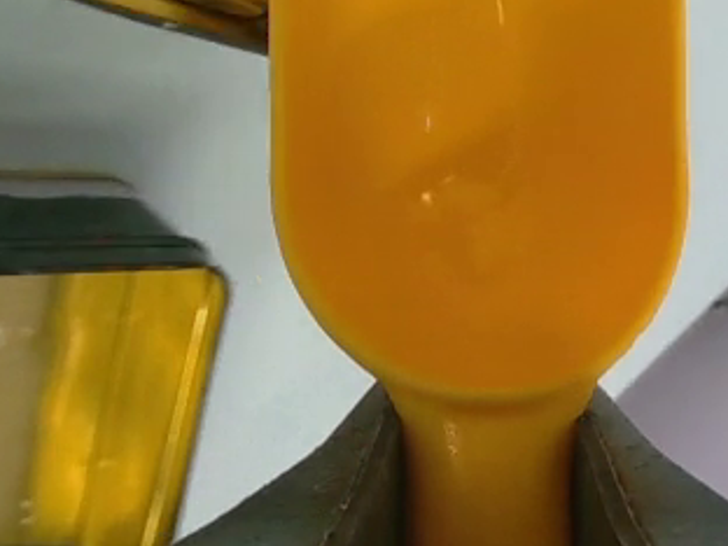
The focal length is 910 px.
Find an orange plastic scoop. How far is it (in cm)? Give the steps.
Pixel: (481, 66)
Opposite edges: (290, 275), (673, 275)
Size in pixels = 673 - 290 = 383 px
Real size ≈ 4.8 cm
Distance from the camera = focal length · real size / size in pixels = 910 · 4.8 / 383 = 11.4 cm
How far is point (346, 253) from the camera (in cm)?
11.4
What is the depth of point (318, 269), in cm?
11.4
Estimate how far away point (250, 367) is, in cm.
34.3
